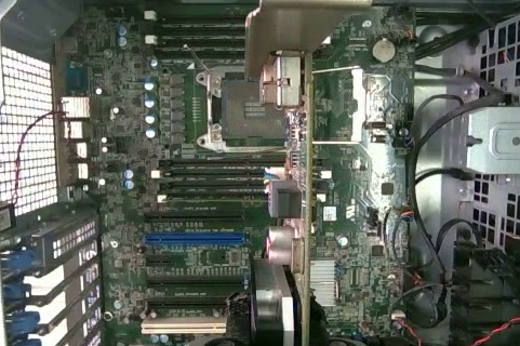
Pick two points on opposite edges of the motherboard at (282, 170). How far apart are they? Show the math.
True size ≈ 29.1 cm
Edge pixels: (79, 182), (403, 163)
Apparent size = sqrt((403 - 79)^2 + (182 - 163)^2) = 325 px
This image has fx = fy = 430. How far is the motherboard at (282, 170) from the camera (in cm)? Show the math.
Distance = focal length * true size / apparent size = 430 * 29.1 / 325 = 38.5 cm
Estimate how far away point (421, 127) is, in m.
0.384
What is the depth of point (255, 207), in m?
0.387
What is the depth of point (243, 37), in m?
0.370
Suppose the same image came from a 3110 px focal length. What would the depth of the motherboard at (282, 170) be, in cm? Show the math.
Distance = focal length * true size / apparent size = 3110 * 29.1 / 325 = 278.5 cm
